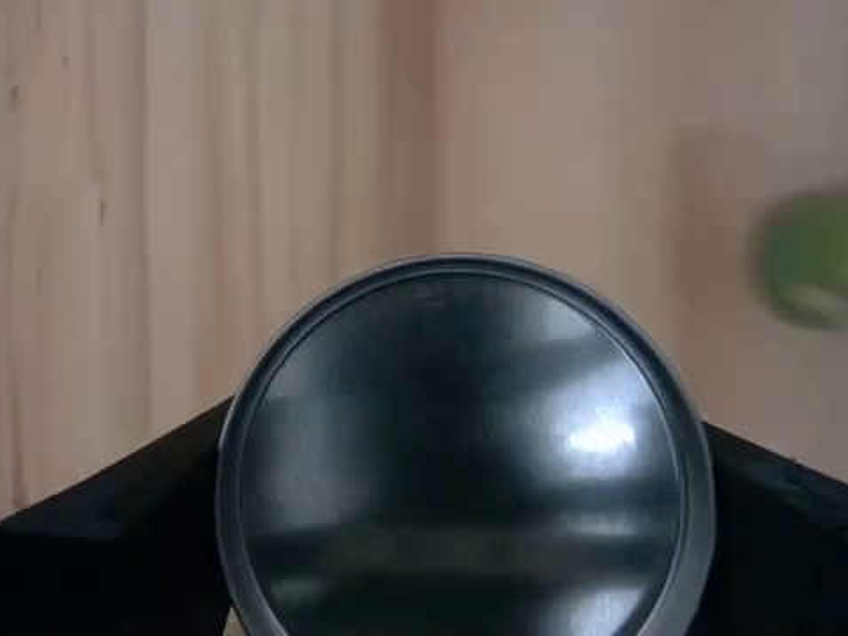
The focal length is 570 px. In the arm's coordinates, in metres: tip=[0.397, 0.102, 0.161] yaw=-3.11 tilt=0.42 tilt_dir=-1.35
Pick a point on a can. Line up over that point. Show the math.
Can: pixel (463, 449)
Spot straight below the gripper: (454, 423)
Gap right in the image ≈ 0.001 m
Gap up in the image ≈ -0.001 m
Image right, in the arm's axes = (cos(yaw), sin(yaw)) = (cos(-3.11), sin(-3.11)) = (-1.000, -0.032)
Image up, in the arm's axes = (-sin(yaw), cos(yaw)) = (0.032, -1.000)
Move = gap right * image right + gap up * image up = 0.001 * (-1.000, -0.032) + (-0.001) * (0.032, -1.000) = (-0.001, 0.001) m
New position = tip + move = (0.397, 0.102) + (-0.001, 0.001) = (0.396, 0.103) m
Length of the move = sqrt((-0.001)^2 + 0.001^2) = 0.001 m
Lined up before the move (within 0.02 m)? 0.001 < 0.02, so yes
